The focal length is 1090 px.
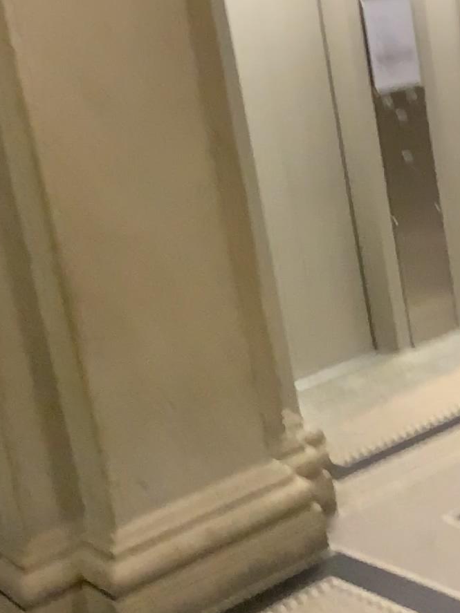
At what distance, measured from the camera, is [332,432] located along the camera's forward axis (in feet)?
13.9

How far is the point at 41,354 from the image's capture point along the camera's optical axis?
3.00 m

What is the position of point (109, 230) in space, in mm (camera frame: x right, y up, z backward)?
(-325, 206, -2947)

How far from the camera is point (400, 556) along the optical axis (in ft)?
10.4

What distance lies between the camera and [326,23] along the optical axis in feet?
16.2

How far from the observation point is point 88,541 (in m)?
3.01

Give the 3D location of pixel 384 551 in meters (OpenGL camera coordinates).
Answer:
(0.45, -0.72, -3.22)

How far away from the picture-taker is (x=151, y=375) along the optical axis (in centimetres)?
306

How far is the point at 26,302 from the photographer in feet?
9.77

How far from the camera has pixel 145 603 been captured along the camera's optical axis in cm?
302

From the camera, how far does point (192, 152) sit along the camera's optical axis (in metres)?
3.10
